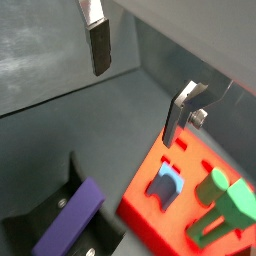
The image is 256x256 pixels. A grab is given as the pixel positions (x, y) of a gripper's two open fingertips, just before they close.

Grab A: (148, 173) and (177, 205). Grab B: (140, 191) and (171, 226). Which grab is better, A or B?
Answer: A

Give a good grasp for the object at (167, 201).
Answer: [[149, 173], [177, 205]]

